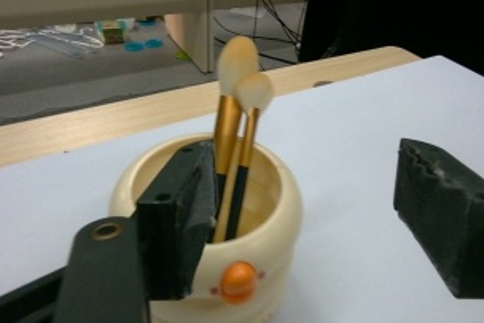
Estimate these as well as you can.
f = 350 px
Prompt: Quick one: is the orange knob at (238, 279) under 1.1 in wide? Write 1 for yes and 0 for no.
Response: 1

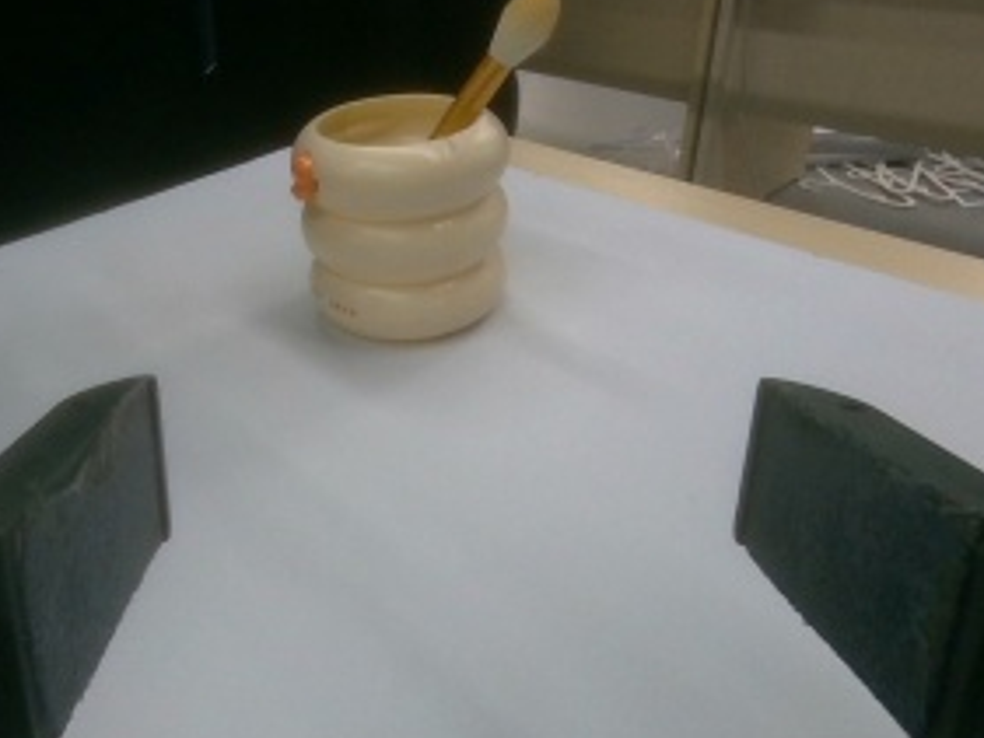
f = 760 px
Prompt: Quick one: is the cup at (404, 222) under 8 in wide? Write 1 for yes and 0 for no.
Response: 1

